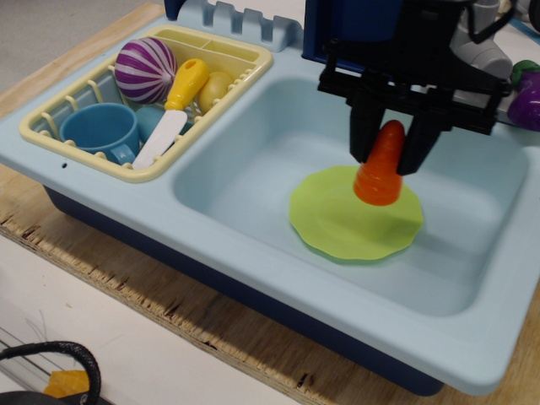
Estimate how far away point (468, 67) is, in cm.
27.9
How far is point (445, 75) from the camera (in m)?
0.271
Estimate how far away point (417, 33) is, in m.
0.254
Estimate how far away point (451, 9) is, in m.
0.241
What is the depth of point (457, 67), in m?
0.279
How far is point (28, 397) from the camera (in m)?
0.265
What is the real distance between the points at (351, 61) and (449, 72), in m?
0.052
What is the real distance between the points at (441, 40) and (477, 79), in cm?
3.4
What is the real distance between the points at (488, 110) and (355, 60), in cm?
7.6
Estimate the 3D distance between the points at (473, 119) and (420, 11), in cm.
6.8
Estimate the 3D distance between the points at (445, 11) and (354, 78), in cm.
6.7
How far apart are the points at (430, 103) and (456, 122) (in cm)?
1.8
